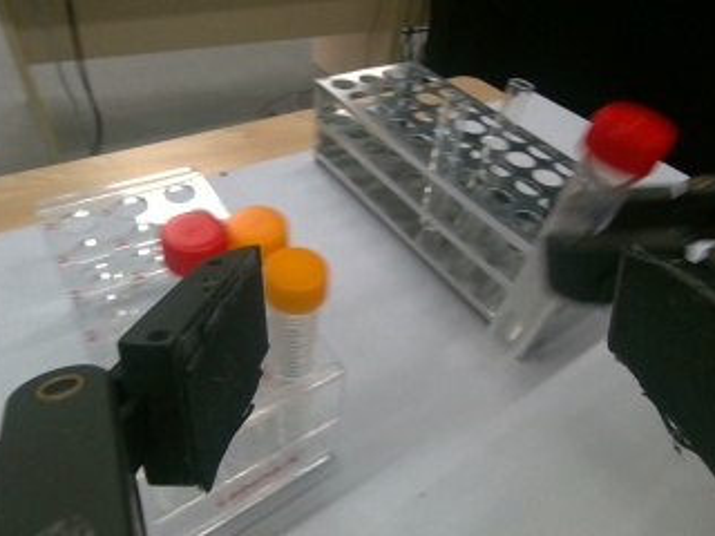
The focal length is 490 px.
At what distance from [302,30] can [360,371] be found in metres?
1.559

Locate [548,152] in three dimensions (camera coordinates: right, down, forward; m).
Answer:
(0.131, -0.079, 0.324)

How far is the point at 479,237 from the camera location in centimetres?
28.7

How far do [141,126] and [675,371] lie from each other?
1.954 m

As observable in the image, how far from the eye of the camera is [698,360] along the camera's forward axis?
0.071 metres

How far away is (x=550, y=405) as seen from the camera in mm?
266

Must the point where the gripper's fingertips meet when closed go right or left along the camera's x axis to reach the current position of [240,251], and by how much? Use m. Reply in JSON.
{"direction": "left", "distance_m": 0.040}

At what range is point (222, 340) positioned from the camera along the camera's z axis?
0.257 feet

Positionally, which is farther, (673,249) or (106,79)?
(106,79)

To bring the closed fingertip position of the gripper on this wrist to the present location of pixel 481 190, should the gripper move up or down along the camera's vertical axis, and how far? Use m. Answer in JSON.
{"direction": "up", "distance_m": 0.048}

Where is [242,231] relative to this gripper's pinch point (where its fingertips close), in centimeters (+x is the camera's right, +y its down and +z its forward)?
(-5.5, -1.4, 5.3)

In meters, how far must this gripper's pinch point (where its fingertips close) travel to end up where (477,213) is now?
0.175

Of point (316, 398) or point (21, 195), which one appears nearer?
point (316, 398)

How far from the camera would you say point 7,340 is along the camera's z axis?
0.269 meters

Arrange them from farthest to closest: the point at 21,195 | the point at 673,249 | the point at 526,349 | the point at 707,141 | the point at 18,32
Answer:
1. the point at 18,32
2. the point at 707,141
3. the point at 21,195
4. the point at 526,349
5. the point at 673,249

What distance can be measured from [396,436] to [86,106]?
1.965 metres

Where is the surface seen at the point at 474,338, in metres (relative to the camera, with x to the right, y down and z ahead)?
(0.073, 0.043, 0.296)

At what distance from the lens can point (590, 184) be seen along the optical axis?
13.3 cm

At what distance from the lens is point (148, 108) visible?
186.8cm

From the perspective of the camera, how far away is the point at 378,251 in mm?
346

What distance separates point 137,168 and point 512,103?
12.30 inches

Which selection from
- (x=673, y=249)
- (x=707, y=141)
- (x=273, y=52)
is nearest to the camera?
(x=673, y=249)

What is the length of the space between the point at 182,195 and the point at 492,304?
0.613ft

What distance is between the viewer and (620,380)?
28.1 cm

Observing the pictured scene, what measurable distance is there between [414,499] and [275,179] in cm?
26.6

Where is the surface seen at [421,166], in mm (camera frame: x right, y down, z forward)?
(41, -64, 303)
